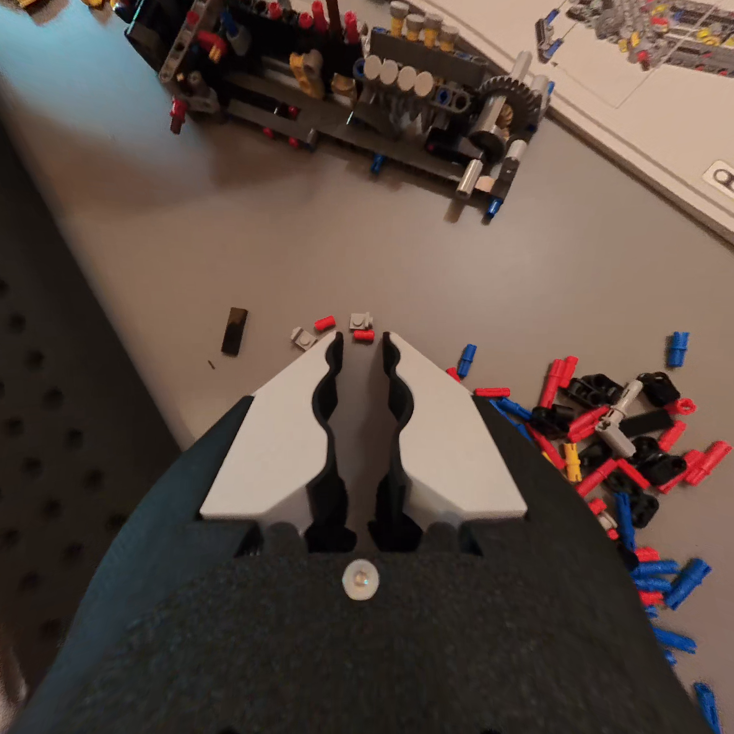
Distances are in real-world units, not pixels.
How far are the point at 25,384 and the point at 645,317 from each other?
293 mm

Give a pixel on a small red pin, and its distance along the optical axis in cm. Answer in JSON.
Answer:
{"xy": [363, 335], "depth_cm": 15.1}

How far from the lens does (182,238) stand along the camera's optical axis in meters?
0.171

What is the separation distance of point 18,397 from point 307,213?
0.164m

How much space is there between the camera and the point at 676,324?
144 mm

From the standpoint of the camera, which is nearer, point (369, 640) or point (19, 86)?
point (369, 640)

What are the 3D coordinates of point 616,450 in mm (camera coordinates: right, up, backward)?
(108, -36, -134)

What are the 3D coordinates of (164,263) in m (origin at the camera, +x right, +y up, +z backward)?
(-0.112, 0.057, -0.170)

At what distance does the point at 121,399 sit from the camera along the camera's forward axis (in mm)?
147

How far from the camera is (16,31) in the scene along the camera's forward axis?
198 millimetres

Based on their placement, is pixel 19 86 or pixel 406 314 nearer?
pixel 406 314

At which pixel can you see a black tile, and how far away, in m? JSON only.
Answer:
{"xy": [234, 330], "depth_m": 0.159}

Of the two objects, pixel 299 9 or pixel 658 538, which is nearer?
pixel 658 538

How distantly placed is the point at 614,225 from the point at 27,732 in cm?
23.1

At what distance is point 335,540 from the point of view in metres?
0.145

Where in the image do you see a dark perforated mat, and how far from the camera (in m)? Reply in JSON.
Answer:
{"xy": [59, 397], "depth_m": 0.142}

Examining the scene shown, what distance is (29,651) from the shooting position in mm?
129

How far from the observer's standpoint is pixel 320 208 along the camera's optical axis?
0.166m

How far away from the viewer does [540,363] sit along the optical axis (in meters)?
0.147

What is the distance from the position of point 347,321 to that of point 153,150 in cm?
15.5
